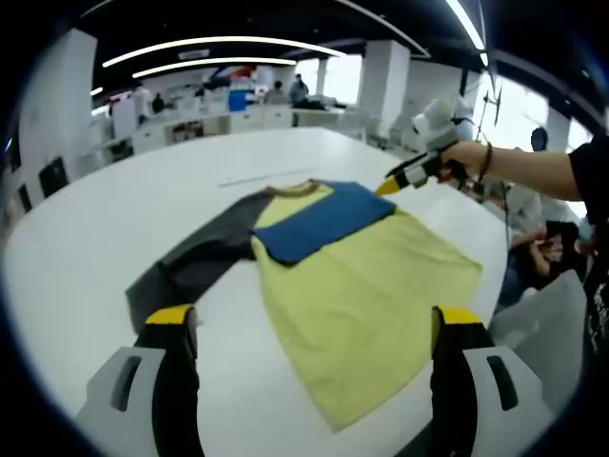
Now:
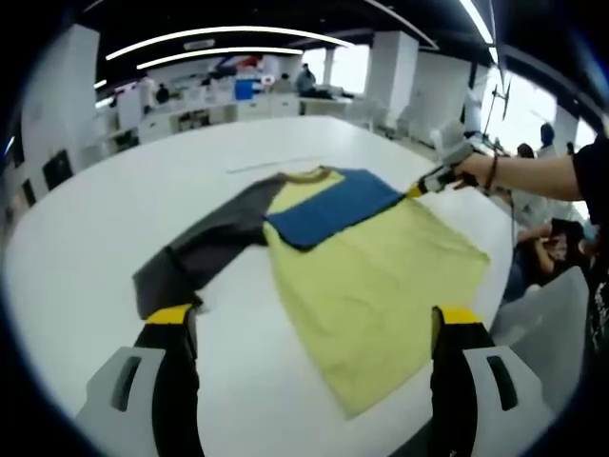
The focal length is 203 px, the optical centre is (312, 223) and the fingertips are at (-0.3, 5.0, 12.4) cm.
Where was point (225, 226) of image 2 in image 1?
[215, 241]
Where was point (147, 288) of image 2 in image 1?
[140, 302]
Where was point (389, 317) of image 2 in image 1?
[378, 331]
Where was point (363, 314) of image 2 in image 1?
[351, 328]
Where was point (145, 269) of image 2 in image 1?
[137, 284]
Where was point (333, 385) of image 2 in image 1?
[319, 400]
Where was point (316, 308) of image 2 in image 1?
[302, 323]
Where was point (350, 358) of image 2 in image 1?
[338, 372]
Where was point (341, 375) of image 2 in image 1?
[327, 389]
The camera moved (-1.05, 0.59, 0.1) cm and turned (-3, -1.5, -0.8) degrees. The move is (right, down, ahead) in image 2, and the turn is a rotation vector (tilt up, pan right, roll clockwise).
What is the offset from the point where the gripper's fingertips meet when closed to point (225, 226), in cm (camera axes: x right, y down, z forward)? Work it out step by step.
Same point in image 1: (215, 241)
Lens distortion: small
Corrected for the turn = (215, 241) rotated by (3, 1.5, 0.8) degrees = (222, 229)
Parallax in x = 222 − 225 = -3 px, too small to triangulate
Depth by eye ≈ 28.2 cm
Right of the camera ≈ -12.8 cm
Down from the camera ≈ 0.4 cm
Offset = (right, down, depth) − fingertips = (-12.8, 0.4, 28.2) − (-0.3, 5.0, 12.4) = (-12.5, -4.6, 15.8) cm
Between the fingers? no
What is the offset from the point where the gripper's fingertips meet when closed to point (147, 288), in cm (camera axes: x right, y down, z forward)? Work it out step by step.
Same point in image 1: (140, 302)
Lens distortion: too large to triangulate
Depth by eye ≈ 18.1 cm
Right of the camera ≈ -20.8 cm
Down from the camera ≈ 8.2 cm
Offset = (right, down, depth) − fingertips = (-20.8, 8.2, 18.1) − (-0.3, 5.0, 12.4) = (-20.5, 3.2, 5.7) cm
Between the fingers? no
